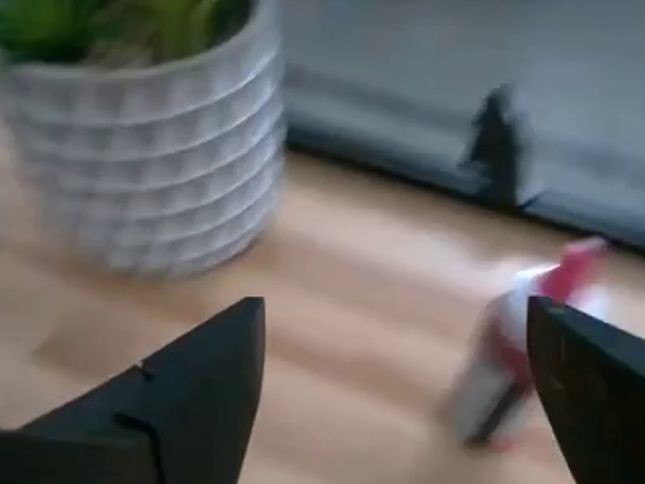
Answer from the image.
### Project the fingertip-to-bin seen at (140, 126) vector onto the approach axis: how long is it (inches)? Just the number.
4.2

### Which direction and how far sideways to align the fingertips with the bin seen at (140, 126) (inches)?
3.6 left

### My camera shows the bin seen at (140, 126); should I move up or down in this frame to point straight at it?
up

